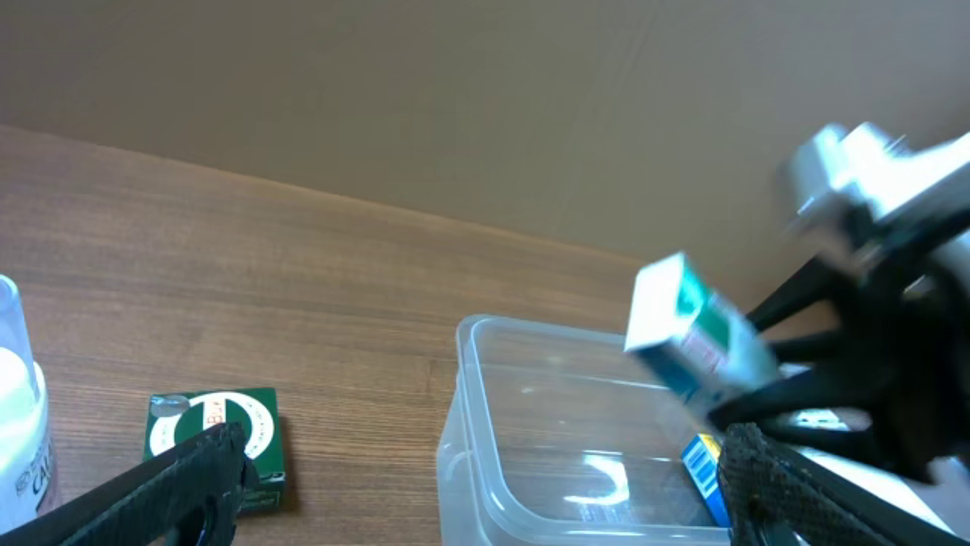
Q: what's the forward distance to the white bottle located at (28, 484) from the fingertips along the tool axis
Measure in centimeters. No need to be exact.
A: about 4 centimeters
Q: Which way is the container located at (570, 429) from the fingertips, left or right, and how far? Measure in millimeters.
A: right 60 millimeters
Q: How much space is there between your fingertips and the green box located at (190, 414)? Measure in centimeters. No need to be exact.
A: about 23 centimeters
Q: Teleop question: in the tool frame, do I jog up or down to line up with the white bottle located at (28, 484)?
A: down
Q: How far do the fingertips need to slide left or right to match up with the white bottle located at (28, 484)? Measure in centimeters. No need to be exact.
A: left 14 centimeters
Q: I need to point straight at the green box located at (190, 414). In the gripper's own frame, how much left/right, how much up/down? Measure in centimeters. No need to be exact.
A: left 15 centimeters, then down 11 centimeters
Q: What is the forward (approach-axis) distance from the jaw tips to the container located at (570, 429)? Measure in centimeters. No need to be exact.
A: about 19 centimeters
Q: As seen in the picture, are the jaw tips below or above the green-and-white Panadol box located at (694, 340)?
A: below
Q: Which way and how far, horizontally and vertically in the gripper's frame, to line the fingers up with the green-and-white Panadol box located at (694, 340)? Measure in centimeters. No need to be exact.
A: right 9 centimeters, then down 4 centimeters
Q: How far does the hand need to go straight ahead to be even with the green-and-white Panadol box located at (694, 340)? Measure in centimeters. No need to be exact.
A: about 10 centimeters
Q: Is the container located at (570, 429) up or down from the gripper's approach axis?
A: down
